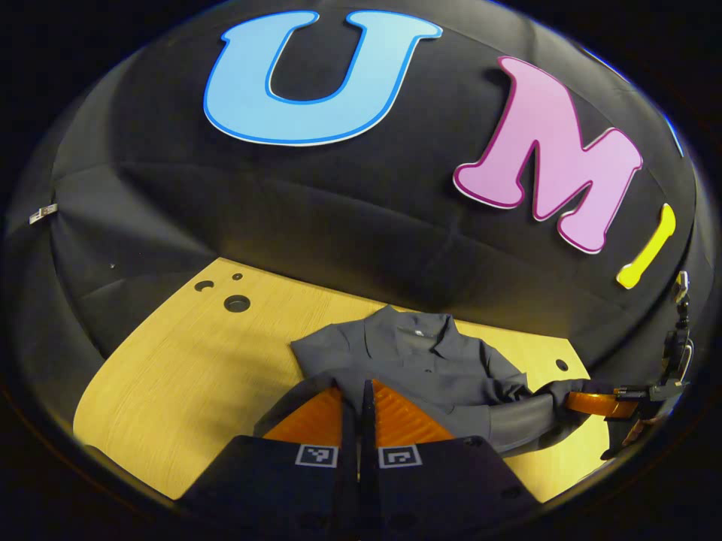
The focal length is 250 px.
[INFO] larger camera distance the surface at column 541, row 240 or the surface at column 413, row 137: the surface at column 541, row 240
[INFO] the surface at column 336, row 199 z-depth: 34.6 cm
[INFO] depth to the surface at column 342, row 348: 39.6 cm
